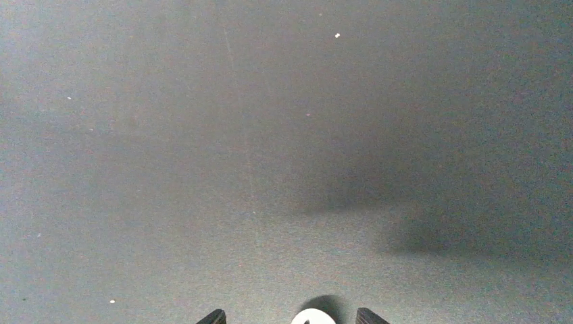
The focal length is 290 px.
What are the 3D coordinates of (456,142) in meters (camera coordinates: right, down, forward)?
(0.079, -0.009, 0.132)

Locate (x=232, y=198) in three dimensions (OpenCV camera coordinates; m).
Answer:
(-0.031, 0.021, 0.176)

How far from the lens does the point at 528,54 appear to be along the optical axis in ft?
0.41

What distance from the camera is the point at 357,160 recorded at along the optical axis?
14.9 cm

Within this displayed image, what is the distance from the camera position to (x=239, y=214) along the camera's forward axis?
17.3cm

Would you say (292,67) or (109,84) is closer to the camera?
(292,67)

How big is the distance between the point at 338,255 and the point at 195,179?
0.10 m

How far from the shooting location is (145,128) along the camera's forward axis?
0.709 feet

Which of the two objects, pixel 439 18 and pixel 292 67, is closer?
pixel 439 18

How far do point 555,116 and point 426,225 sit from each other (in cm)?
6.8

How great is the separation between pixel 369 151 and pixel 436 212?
4.1 cm

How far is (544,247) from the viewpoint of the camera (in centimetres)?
11.4

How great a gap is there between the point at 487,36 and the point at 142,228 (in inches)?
9.04

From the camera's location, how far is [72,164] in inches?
9.70

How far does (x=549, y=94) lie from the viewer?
0.395 ft

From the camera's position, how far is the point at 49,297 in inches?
9.22

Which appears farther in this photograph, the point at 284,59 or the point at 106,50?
the point at 106,50

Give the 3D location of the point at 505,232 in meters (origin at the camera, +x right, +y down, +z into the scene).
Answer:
(0.092, 0.029, 0.120)

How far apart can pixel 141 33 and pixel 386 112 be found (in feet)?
0.67

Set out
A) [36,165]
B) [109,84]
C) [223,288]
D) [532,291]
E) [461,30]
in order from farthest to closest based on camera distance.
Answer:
[36,165] > [109,84] > [223,288] > [461,30] > [532,291]

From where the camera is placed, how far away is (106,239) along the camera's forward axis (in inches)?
8.52

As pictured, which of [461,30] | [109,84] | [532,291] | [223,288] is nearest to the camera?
[532,291]

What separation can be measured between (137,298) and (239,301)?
0.08 meters
